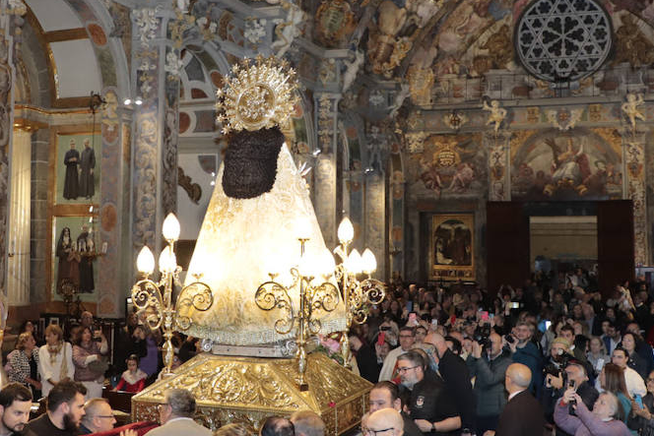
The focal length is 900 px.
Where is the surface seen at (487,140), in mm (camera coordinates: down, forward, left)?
(-2315, 26676, -4702)

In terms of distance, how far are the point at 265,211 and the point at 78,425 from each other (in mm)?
2087

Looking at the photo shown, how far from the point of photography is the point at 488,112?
26525 millimetres

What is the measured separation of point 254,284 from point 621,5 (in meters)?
22.1

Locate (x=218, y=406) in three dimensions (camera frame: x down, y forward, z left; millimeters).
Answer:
(1221, 5905, 710)

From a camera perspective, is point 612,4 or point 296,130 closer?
point 296,130

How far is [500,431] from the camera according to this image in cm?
587

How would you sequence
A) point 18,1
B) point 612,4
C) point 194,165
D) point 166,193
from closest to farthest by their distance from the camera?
point 18,1, point 166,193, point 194,165, point 612,4

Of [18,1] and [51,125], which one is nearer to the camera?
[18,1]

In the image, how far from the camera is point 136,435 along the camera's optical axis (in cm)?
531

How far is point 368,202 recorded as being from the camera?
2432 centimetres

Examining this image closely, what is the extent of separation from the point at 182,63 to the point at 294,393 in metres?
9.34

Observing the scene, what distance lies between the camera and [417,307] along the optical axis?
18.3 m

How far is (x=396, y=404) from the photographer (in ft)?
18.2

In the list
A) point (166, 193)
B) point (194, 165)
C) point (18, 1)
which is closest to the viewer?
point (18, 1)

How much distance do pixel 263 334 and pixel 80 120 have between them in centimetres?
1019

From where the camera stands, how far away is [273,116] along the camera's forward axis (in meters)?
6.48

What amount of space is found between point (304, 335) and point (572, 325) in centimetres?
724

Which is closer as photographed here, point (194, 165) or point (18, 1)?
point (18, 1)

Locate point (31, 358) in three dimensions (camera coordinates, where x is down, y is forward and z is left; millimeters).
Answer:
(1633, 10442, 3447)

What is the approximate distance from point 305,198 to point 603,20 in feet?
71.1

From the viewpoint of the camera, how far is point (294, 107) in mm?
6728

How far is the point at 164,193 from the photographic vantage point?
13.6 meters
